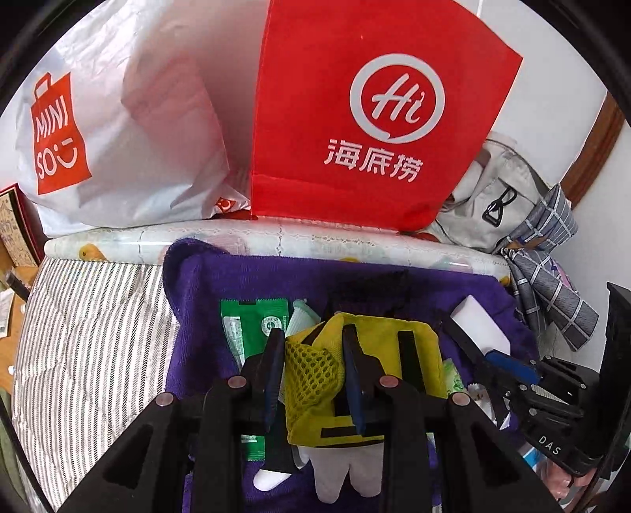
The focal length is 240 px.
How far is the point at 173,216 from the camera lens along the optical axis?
0.186 meters

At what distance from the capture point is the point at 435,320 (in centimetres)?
20.8

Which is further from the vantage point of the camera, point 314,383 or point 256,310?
point 256,310

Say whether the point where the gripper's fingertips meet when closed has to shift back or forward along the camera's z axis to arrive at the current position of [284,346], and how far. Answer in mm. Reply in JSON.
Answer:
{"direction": "back", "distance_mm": 18}

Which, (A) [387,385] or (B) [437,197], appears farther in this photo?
(B) [437,197]

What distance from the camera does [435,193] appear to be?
23.6 centimetres

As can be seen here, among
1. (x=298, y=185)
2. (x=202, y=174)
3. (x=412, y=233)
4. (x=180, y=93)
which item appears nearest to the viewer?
(x=180, y=93)

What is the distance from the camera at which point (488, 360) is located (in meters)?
0.159

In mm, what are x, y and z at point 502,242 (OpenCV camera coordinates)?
(285, -48, 279)

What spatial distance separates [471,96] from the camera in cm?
13.6

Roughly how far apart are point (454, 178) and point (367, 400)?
0.252 meters

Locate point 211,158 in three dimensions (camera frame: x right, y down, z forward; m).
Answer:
(-0.094, -0.108, 0.194)

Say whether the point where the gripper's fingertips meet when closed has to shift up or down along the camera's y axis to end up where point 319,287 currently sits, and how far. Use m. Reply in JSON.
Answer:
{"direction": "up", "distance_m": 0.024}

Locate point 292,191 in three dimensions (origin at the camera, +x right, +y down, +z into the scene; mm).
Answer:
(-19, -82, 230)

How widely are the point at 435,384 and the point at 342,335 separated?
63mm

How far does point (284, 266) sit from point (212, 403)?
0.434 ft

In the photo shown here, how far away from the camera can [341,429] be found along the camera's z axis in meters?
0.092

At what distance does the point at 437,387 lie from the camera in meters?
0.111

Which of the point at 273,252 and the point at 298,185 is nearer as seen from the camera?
the point at 273,252

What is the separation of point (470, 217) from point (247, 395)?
13.25 inches

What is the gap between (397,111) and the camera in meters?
0.158

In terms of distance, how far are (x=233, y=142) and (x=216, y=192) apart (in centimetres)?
7.3

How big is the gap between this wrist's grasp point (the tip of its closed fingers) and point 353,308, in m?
0.072

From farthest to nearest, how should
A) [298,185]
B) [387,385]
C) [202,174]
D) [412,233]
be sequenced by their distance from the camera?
[412,233] > [298,185] > [202,174] > [387,385]

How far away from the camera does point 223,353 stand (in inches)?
6.33

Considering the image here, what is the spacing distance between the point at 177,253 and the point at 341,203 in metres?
0.165

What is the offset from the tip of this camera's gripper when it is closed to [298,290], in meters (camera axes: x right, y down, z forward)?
(-0.011, -0.022, 0.065)
